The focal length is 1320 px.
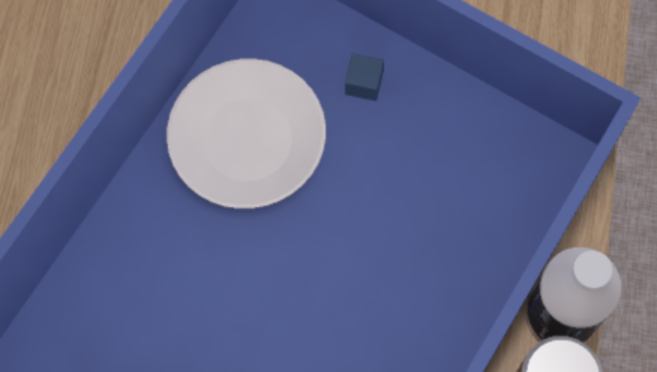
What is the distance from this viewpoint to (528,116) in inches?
49.63

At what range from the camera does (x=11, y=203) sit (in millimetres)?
1249

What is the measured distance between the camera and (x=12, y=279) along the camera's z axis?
1157 millimetres

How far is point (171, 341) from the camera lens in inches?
47.36

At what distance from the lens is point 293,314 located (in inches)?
47.56

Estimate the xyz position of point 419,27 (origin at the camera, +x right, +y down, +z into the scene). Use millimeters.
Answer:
(86, -150, 1246)

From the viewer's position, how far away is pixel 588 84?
45.17 inches

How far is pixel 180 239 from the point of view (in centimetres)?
123.2

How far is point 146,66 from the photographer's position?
1.17 metres

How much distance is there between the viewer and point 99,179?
1.22m
